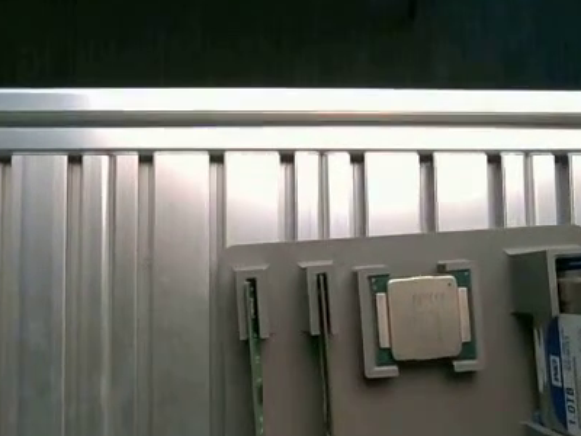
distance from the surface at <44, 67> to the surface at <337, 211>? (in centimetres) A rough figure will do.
My estimate is 106 cm.
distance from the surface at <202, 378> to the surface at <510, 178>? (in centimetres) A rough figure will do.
My estimate is 21 cm.
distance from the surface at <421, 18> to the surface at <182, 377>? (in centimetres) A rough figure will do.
My estimate is 117 cm.
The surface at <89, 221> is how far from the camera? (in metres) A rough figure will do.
0.31 m or so.
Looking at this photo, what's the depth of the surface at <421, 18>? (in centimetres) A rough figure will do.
Maybe 129 cm.
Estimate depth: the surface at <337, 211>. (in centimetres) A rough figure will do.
Roughly 33 cm.
